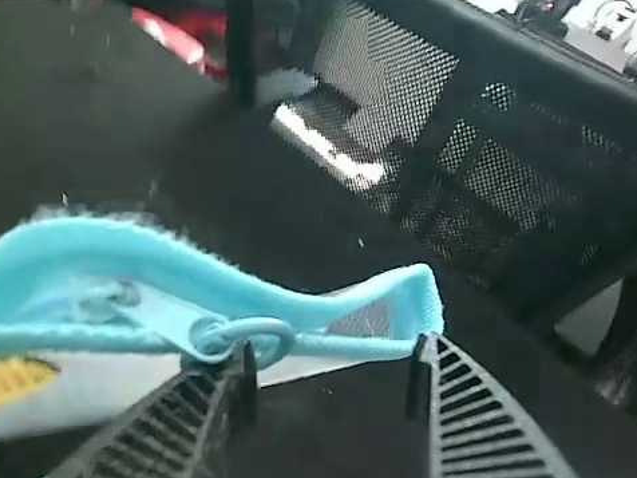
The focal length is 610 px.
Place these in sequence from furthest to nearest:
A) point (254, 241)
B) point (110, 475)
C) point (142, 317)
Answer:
point (254, 241) > point (142, 317) > point (110, 475)

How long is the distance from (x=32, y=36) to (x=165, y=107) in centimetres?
14.1

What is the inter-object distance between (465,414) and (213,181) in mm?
397

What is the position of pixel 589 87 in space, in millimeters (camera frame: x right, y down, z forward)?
(198, -111, 455)

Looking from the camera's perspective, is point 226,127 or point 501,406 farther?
point 226,127

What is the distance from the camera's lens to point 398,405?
36.8 cm

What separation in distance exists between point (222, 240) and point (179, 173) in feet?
0.253

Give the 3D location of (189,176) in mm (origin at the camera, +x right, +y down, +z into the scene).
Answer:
(-101, -49, 471)

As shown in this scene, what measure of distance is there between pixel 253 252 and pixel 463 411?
0.336 m

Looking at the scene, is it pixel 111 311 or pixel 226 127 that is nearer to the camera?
pixel 111 311

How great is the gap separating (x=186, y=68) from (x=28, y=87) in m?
0.162

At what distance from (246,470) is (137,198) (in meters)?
0.215

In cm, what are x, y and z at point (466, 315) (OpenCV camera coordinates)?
(11.0, 5.7, 45.7)

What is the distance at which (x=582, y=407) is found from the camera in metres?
0.424

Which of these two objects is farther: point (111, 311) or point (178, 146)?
point (178, 146)

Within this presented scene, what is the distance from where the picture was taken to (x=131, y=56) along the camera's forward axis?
582mm

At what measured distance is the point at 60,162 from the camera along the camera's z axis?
430 mm

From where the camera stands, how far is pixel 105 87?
52.4 centimetres

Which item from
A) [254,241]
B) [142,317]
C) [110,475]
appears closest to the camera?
[110,475]

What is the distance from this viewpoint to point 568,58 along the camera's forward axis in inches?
18.05

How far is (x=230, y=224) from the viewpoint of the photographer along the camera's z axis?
0.445 metres

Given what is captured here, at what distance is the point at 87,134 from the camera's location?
1.527 feet

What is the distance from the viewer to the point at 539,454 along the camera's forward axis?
9.1cm
